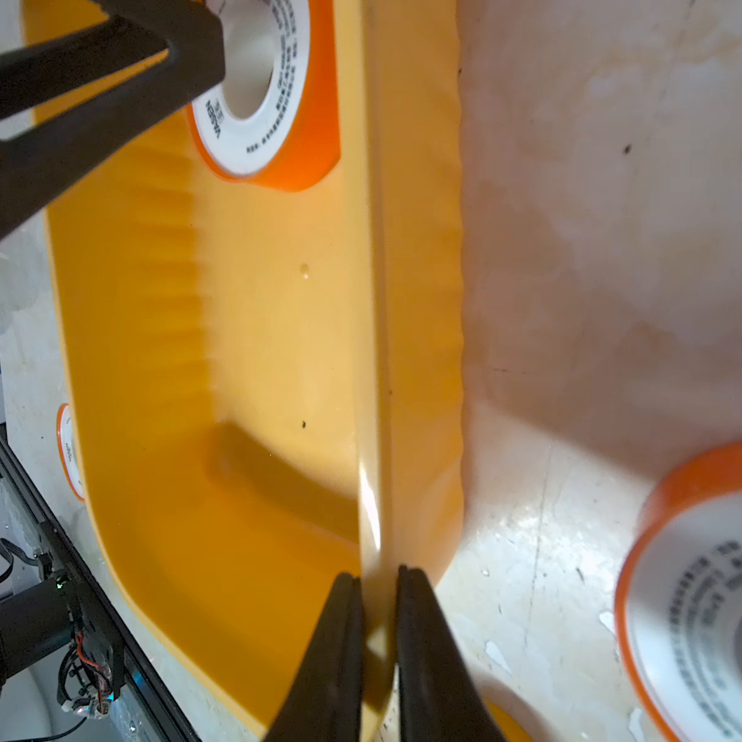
**Question:** Robot, is the orange tape roll located at (263, 122) under 30cm from your finger tips? Yes or no?
**Answer:** yes

